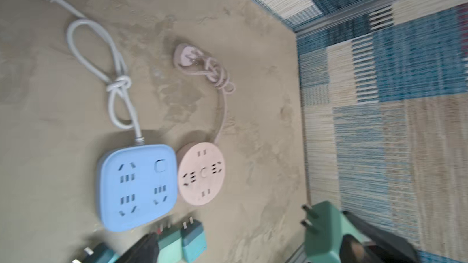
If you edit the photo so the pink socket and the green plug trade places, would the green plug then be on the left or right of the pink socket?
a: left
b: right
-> a
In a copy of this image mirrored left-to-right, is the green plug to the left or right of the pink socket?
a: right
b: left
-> b
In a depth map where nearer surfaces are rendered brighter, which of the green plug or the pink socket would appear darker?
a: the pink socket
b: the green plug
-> a
